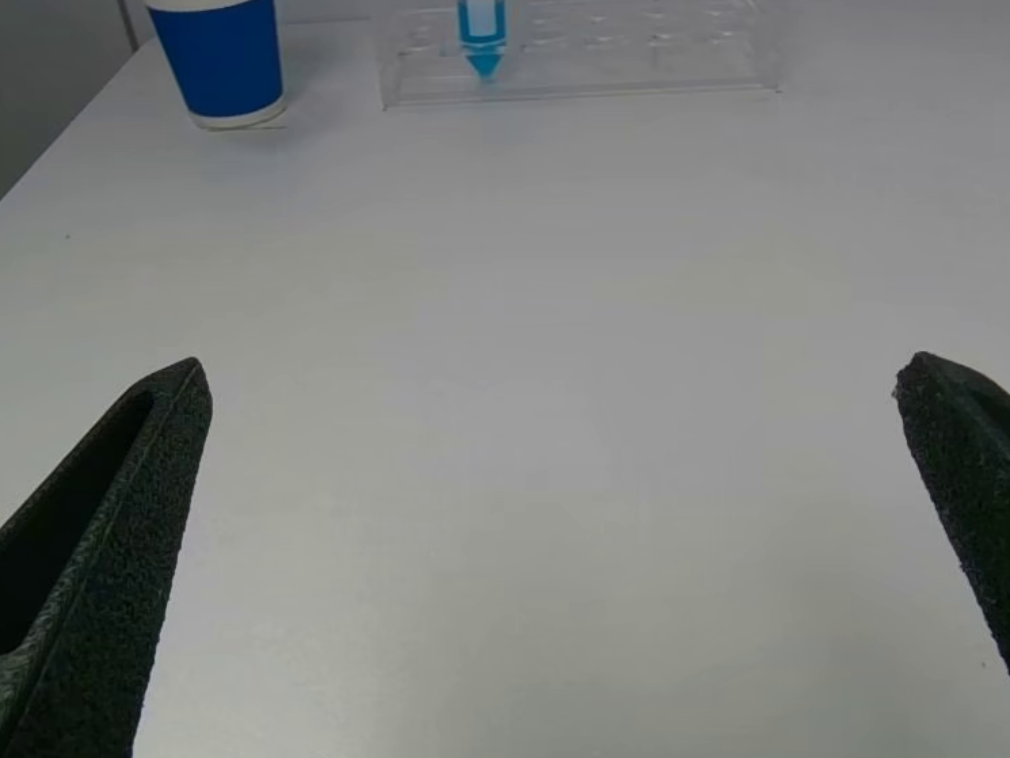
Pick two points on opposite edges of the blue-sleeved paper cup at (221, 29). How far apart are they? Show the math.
Actual size ~ 6.5 cm
Edge pixels: (161, 44), (276, 17)
Size in the image = sqrt((276 - 161)**2 + (44 - 17)**2) = 118 px
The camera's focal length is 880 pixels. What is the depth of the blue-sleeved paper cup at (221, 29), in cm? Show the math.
Depth = focal length * actual size / size in the image = 880 * 6.5 / 118 = 48.5 cm
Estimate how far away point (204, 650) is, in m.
0.250
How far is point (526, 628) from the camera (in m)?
0.249
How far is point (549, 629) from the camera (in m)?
0.248
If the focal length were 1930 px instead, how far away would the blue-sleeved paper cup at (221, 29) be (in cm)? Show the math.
Depth = focal length * actual size / size in the image = 1930 * 6.5 / 118 = 106.3 cm
